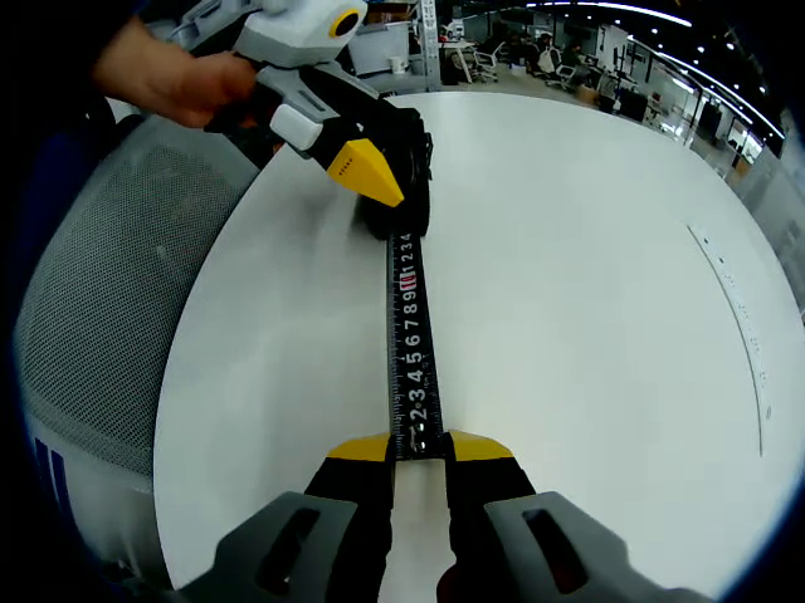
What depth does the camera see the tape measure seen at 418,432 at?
~4.5 inches

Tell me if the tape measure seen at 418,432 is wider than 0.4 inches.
yes

